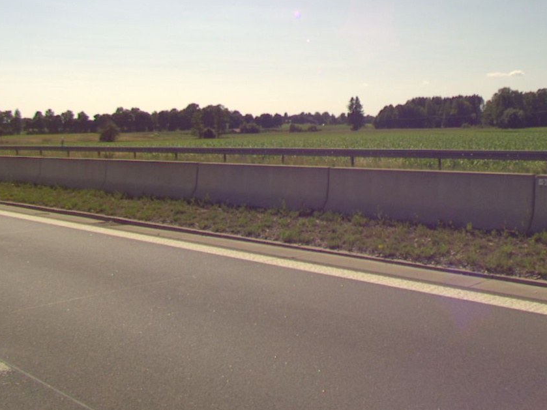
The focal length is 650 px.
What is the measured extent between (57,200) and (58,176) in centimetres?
223

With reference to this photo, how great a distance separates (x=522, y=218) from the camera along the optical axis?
795 cm

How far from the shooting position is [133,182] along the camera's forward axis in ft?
48.3

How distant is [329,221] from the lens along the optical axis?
9883 millimetres

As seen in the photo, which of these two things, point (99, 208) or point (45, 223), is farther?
point (99, 208)

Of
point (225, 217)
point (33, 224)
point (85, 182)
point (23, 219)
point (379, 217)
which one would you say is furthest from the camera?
point (85, 182)

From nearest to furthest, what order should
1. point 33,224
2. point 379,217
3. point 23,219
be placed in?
point 379,217, point 33,224, point 23,219

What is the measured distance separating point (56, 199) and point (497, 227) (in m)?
10.8

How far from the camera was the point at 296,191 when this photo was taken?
1097 cm

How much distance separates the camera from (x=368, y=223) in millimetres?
9421

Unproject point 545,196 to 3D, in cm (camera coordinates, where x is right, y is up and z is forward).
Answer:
(337, 9, 780)

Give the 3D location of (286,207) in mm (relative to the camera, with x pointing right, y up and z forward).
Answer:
(243, -39, 11003)

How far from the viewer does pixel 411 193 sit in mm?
9285

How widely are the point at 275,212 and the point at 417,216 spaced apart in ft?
9.05

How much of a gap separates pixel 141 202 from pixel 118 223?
62.8 inches

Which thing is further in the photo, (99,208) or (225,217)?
(99,208)

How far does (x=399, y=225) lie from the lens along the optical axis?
907cm

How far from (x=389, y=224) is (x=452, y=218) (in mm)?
990

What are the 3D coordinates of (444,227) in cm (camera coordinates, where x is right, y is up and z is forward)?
(229, -30, 856)

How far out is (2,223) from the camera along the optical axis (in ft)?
40.6

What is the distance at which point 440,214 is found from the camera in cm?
881

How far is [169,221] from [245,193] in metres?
1.40

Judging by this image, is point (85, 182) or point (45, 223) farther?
point (85, 182)
